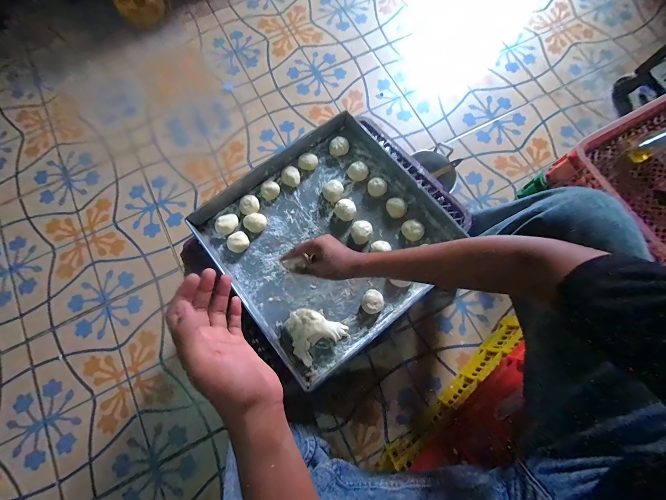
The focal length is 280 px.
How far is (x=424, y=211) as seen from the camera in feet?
2.194

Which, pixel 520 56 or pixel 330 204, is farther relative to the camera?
pixel 520 56

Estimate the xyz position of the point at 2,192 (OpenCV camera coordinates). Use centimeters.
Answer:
(-113.9, -19.9, 98.1)

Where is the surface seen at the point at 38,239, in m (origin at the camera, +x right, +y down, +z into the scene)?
(-0.964, -0.033, 0.932)

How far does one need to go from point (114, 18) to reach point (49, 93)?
1.268ft

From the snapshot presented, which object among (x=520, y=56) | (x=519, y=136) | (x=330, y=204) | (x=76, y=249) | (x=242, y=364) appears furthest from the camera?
(x=520, y=56)

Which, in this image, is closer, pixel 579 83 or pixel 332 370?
pixel 332 370

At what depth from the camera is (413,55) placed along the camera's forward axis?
1206mm

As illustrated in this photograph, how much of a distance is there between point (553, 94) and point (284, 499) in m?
1.486

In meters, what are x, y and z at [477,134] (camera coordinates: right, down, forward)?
(0.524, -0.416, 1.031)

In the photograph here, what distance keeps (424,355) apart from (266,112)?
1.013 m

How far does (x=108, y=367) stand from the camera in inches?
32.68

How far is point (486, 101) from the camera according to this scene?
3.597 feet

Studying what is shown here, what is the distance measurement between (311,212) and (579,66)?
128.8 centimetres

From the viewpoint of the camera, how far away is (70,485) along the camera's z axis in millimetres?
767

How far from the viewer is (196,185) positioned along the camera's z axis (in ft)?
3.231

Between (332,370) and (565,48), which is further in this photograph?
(565,48)

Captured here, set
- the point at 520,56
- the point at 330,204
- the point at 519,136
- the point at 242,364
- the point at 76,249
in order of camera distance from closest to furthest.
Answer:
the point at 242,364, the point at 330,204, the point at 76,249, the point at 519,136, the point at 520,56

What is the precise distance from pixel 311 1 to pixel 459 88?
29.50 inches

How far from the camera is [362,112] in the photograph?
42.62 inches

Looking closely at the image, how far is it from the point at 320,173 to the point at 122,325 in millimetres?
766

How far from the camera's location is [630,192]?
86.4cm

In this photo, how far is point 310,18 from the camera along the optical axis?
47.47 inches
